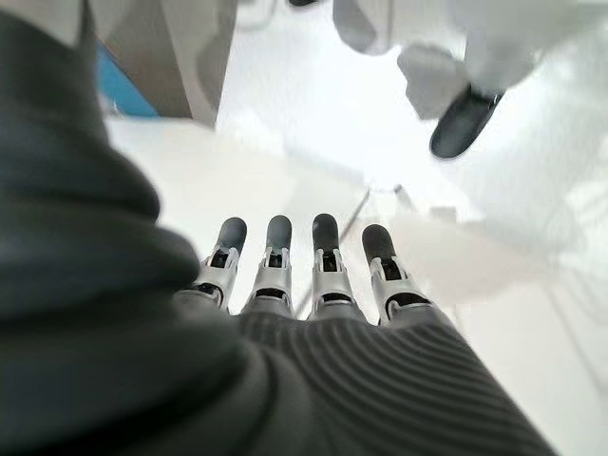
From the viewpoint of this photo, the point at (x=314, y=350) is 2.5 in away.
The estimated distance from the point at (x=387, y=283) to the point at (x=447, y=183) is 21.4 in.
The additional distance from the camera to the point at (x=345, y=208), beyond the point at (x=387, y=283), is 13.2 in.
